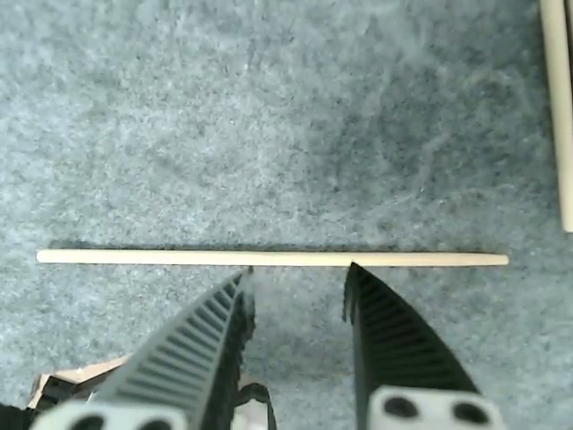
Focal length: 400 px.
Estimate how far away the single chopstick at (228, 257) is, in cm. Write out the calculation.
Actual size ≈ 20.0 cm
Edges: (37, 256), (508, 260)
Size in pixels = √((508 - 37)² + (260 - 256)²) = 471 px
Distance = focal length · actual size / size in pixels = 400 · 20.0 / 471 = 17.0 cm
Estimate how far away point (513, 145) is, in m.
0.147
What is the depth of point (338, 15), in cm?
12.6
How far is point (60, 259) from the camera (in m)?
0.172
